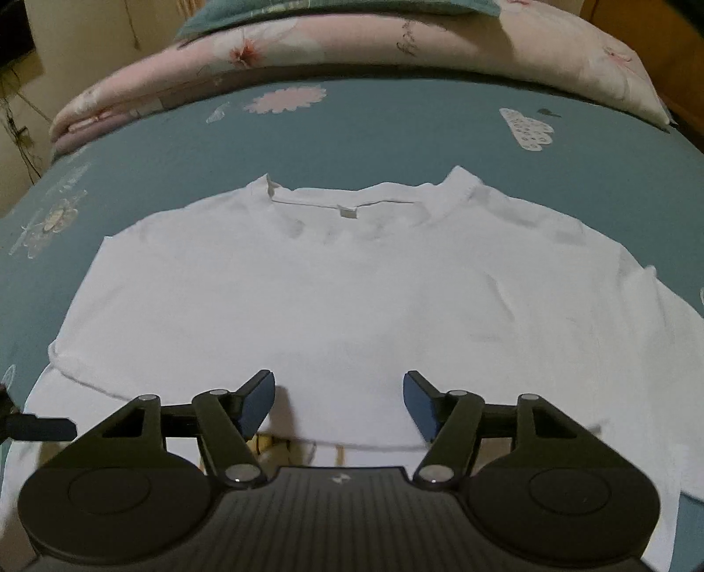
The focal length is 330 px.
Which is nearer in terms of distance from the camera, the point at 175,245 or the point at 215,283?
the point at 215,283

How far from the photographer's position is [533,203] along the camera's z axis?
219 mm

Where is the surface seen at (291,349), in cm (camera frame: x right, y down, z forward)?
(-2.9, 2.6, 18.2)

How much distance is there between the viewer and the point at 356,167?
0.297 metres

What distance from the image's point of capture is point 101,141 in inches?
26.37

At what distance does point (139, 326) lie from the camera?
213mm

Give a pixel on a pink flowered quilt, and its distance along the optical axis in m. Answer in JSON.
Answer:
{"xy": [352, 39], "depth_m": 0.452}

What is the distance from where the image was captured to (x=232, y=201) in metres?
0.284

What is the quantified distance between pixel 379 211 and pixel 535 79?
513 millimetres

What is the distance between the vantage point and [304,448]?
14.8 centimetres

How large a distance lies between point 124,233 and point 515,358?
36.8 cm

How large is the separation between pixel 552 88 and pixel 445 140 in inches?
15.98

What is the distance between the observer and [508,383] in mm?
149

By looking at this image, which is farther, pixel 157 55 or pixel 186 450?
pixel 157 55

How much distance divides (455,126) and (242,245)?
285 millimetres

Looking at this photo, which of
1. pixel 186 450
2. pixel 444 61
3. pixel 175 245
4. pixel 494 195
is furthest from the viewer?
pixel 444 61

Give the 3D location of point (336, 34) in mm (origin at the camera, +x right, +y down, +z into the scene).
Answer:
(-10, -493, 451)

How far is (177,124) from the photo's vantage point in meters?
0.533
